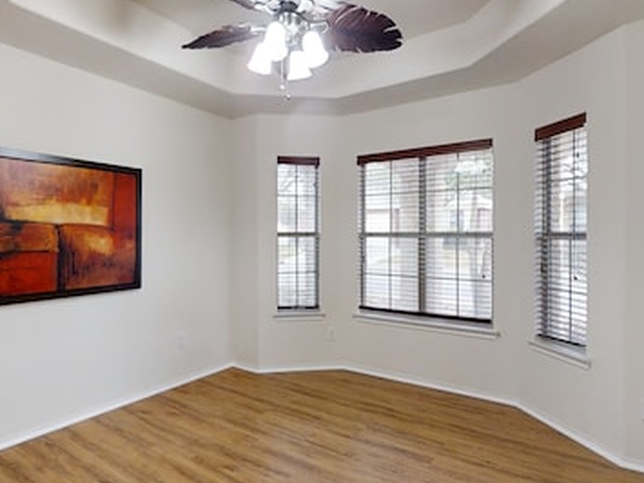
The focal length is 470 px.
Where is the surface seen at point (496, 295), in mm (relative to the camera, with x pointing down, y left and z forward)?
(463, -1437, 4072)

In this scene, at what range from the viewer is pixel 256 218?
185 inches

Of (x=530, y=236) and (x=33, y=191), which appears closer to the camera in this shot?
(x=33, y=191)

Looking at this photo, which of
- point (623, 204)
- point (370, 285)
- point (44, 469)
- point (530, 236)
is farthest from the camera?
point (370, 285)

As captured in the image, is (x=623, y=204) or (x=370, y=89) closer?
(x=623, y=204)

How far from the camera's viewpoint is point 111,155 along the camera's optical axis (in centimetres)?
360

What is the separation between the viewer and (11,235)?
2.87 metres

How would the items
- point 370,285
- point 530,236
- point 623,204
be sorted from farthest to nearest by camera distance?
point 370,285 > point 530,236 > point 623,204

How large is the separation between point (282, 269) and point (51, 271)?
2.23m

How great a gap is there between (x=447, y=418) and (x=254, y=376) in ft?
6.02

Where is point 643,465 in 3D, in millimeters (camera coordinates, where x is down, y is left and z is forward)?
(1308, -1842, 2824)

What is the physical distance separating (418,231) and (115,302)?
9.09ft

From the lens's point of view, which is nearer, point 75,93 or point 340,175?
point 75,93

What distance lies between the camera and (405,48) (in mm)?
4007

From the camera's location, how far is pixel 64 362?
3.21 metres

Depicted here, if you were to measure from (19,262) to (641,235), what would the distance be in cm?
384

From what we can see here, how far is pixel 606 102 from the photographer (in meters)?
3.09

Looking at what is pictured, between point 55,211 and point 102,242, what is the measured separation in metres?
0.44

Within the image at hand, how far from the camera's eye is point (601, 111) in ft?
10.3

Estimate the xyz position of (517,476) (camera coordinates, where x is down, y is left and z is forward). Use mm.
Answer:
(1331, -1090, 2672)

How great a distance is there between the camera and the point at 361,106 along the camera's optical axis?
14.9ft

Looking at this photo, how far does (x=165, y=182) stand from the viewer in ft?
13.5

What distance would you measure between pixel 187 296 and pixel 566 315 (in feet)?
10.2
